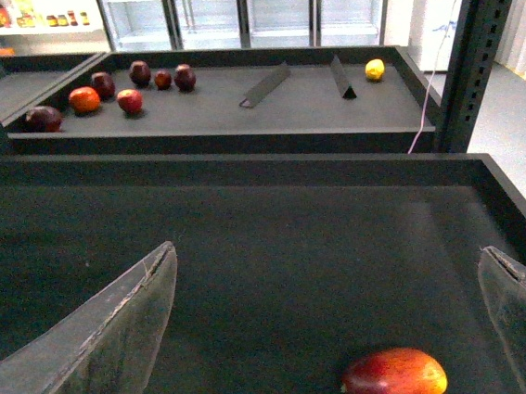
Does the apple at x=128, y=97 measure less than 15 cm from side to side? (Y/N) Y
distance camera the elongated fruit at x=401, y=370
[centimeters] 42.0 cm
Depth reading at the apple at x=128, y=97? [centimeters] 109.3 cm
